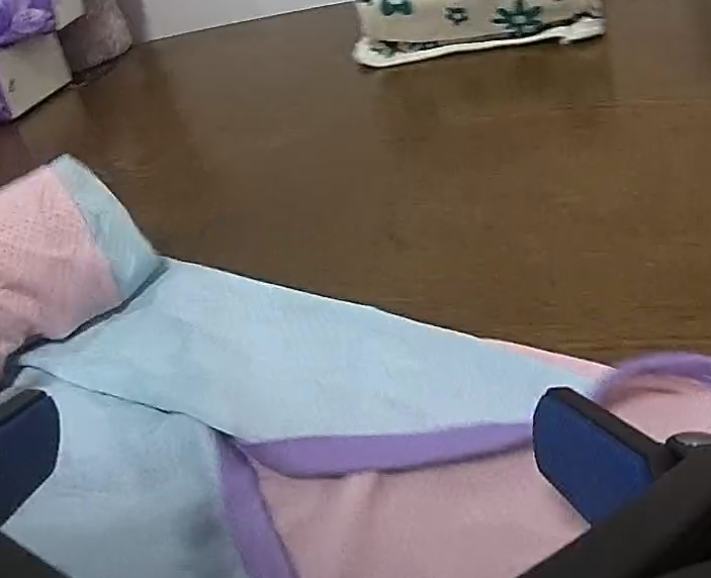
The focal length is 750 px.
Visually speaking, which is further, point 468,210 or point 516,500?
point 468,210

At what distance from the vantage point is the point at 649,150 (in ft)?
1.075

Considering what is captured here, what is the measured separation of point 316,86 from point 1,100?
333mm

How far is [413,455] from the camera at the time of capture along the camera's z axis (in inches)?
8.06

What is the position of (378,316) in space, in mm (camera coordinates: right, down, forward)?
(8, 10, 262)

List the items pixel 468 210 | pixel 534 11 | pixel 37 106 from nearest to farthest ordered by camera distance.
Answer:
1. pixel 468 210
2. pixel 534 11
3. pixel 37 106

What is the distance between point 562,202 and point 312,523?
178 millimetres

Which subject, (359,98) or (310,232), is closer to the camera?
(310,232)

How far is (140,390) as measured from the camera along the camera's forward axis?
0.833 feet

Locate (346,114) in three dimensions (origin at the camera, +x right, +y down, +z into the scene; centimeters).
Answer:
(-0.5, -10.7, 45.6)

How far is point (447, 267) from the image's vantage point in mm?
292

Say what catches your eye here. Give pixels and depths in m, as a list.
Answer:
- pale-blue garment [299, 379]: 0.239 m

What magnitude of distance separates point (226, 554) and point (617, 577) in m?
0.145

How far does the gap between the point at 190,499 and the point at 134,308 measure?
11.6 centimetres

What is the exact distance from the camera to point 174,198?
1.342 ft

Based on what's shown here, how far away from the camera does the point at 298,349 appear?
0.253 m

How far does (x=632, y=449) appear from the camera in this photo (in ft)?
0.339

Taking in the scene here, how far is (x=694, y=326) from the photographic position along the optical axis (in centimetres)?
22.7
